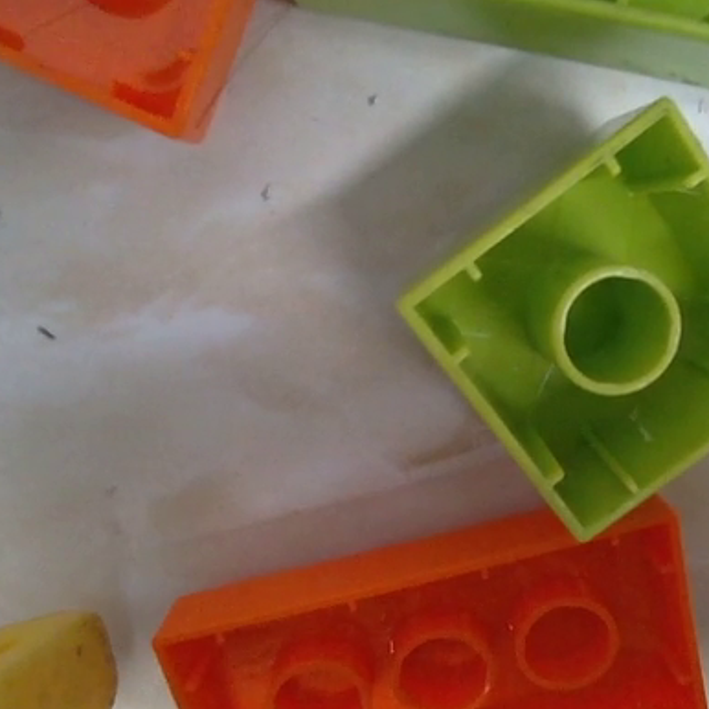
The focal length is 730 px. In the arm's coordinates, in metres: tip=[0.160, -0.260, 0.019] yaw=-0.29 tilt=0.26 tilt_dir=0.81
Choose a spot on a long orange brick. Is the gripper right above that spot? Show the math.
Long orange brick: at (434, 671)
Spot straight below the gripper: (454, 655)
Error right in the picture ≈ -0.003 m
Error up in the picture ≈ -0.002 m
Picture right, in the arm's axes = (cos(yaw), sin(yaw)) = (cos(-0.29), sin(-0.29)) = (0.958, -0.286)
Picture up, in the arm's axes = (-sin(yaw), cos(yaw)) = (0.286, 0.958)
Move = error right × picture right + error up × picture up = -0.003 × (0.958, -0.286) + (-0.002) × (0.286, 0.958) = (-0.003, -0.001) m
Target = tip + move = (0.160, -0.260) + (-0.003, -0.001) = (0.157, -0.261) m
Distance to move = √((-0.003)² + (-0.001)²) = 0.003 m
Lined up (within 0.02 m)? 0.003 < 0.02, so yes
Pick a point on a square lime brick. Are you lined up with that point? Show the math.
Square lime brick: at (618, 340)
Spot straight below the gripper: (454, 655)
Error right in the picture ≈ 0.018 m
Error up in the picture ≈ 0.042 m
Picture right, in the arm's axes = (cos(yaw), sin(yaw)) = (cos(-0.29), sin(-0.29)) = (0.958, -0.286)
Picture up, in the arm's axes = (-sin(yaw), cos(yaw)) = (0.286, 0.958)
Move = error right × picture right + error up × picture up = 0.018 × (0.958, -0.286) + 0.042 × (0.286, 0.958) = (0.029, 0.035) m
Target = tip + move = (0.160, -0.260) + (0.029, 0.035) = (0.189, -0.225) m
Distance to move = √(0.029² + 0.035²) = 0.045 m
Lined up (within 0.02 m)? 0.045 ≥ 0.02, so no
